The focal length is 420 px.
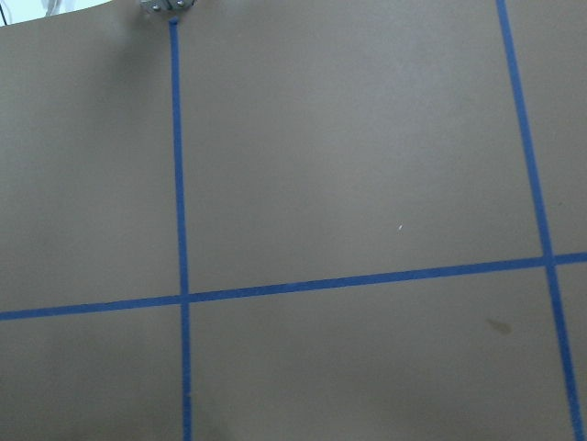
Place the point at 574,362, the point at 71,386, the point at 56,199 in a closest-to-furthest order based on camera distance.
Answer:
the point at 574,362 → the point at 71,386 → the point at 56,199

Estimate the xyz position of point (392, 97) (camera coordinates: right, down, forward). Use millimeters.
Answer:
(114, -140, 489)

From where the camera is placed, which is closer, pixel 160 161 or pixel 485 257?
pixel 485 257

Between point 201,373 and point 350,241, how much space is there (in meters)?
0.220

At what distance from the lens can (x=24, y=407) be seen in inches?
19.29

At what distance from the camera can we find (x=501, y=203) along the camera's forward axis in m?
0.449

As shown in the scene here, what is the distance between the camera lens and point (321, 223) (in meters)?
0.475

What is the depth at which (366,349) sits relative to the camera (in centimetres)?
44.4

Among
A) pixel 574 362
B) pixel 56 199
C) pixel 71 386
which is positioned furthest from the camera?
pixel 56 199

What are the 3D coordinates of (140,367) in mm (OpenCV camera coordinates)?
(-173, 167, 477)

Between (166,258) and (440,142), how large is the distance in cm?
34.0

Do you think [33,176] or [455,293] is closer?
[455,293]

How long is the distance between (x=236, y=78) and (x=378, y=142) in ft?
0.635

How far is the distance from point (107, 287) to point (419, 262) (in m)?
0.359

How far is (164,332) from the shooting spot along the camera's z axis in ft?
1.575

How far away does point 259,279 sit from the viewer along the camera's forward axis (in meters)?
0.475

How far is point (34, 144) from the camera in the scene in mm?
552

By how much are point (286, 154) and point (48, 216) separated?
0.310 metres

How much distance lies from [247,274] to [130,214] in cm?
16.4

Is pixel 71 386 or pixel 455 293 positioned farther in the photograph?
pixel 71 386

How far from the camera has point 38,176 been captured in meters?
0.542

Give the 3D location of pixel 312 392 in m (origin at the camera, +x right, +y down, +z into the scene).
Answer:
(0.020, 0.182, 0.444)

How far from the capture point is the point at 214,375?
46.3cm
